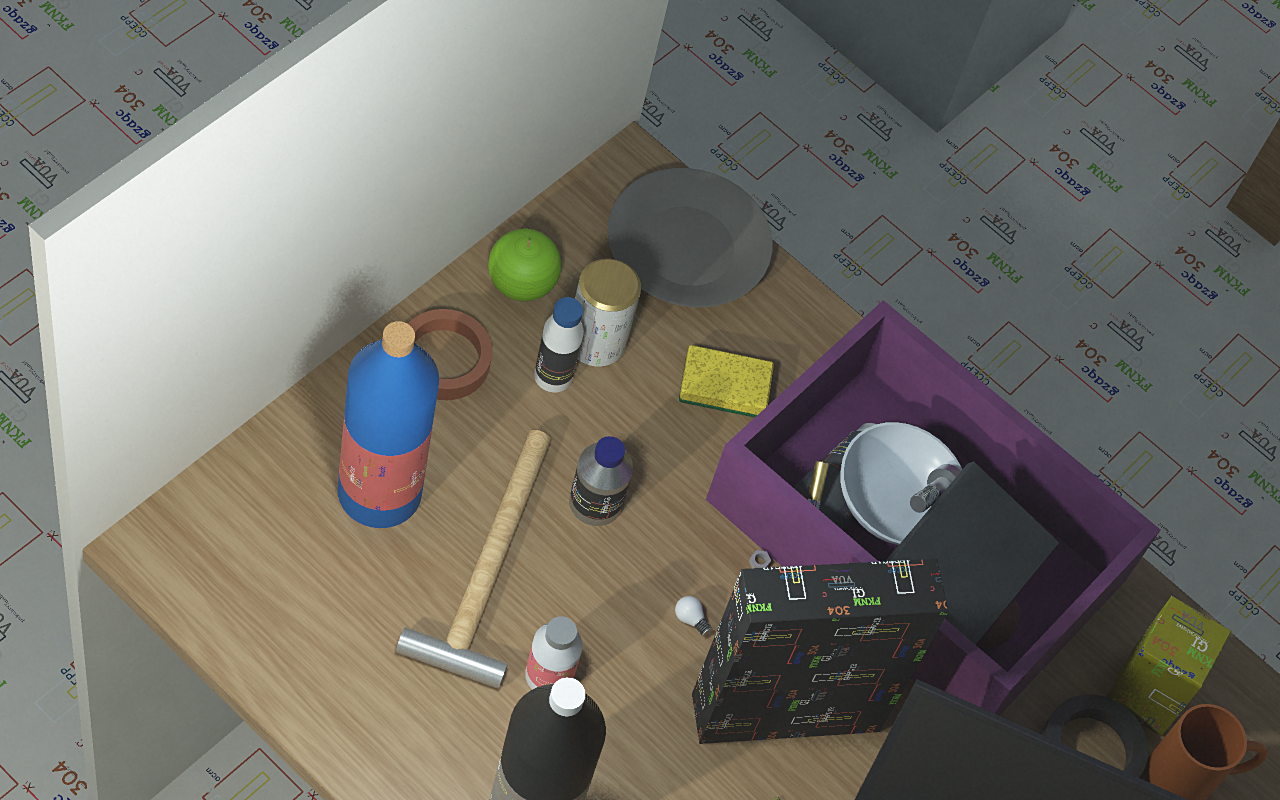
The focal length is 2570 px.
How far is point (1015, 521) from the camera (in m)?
2.64
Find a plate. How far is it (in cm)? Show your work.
Pixel: (690, 237)
Endpoints: (639, 179), (742, 294)
Span in pixels = √((742 - 639)² + (294 - 179)²) = 154 px
Physical span ≈ 18.2 cm
Distance from the camera = focal length · physical span / span in pixels = 2570 · 18.2 / 154 = 303.7 cm
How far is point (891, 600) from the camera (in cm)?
238.3
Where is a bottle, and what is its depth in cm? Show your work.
Pixel: (554, 653)
Endpoints: (531, 648), (578, 661)
Span in pixels = √((578 - 531)² + (661 - 648)²) = 49 px
Physical span ≈ 4.8 cm
Distance from the camera = focal length · physical span / span in pixels = 2570 · 4.8 / 49 = 251.8 cm
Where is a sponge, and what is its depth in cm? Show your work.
Pixel: (726, 381)
Endpoints: (683, 373), (769, 390)
Span in pixels = √((769 - 683)² + (390 - 373)²) = 88 px
Physical span ≈ 9.4 cm
Distance from the camera = focal length · physical span / span in pixels = 2570 · 9.4 / 88 = 274.5 cm
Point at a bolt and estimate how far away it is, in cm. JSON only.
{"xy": [934, 487], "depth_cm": 265.3}
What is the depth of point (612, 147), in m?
2.95
